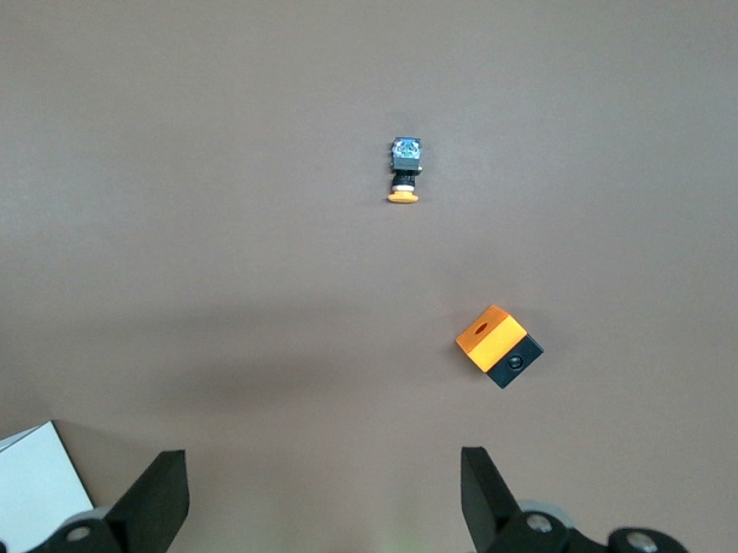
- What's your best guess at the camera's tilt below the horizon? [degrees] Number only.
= 83
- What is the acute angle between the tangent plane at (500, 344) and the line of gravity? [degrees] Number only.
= 87
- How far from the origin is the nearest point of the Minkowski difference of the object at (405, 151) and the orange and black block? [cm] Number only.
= 17.0
